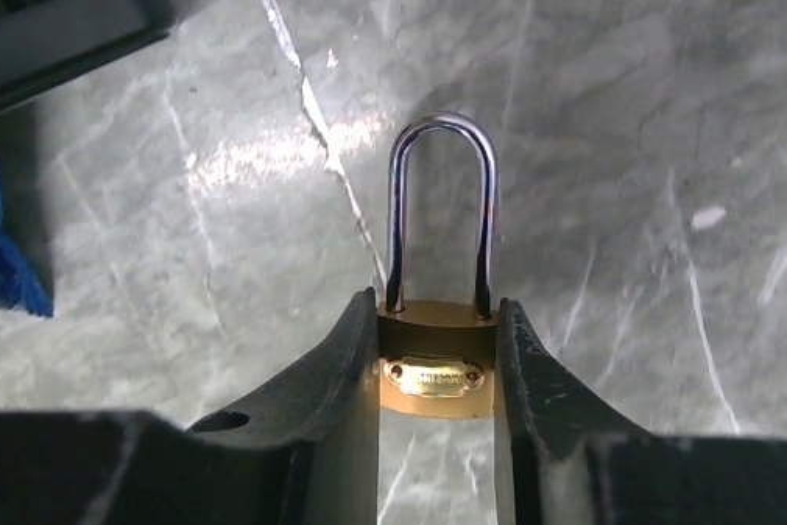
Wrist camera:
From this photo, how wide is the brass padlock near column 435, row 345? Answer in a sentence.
In reality, the brass padlock near column 435, row 345 is 24mm wide.
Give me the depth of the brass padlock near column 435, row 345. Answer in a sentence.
The brass padlock near column 435, row 345 appears at a camera distance of 144mm.
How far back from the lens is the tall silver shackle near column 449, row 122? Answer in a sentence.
The depth of the tall silver shackle near column 449, row 122 is 138mm.
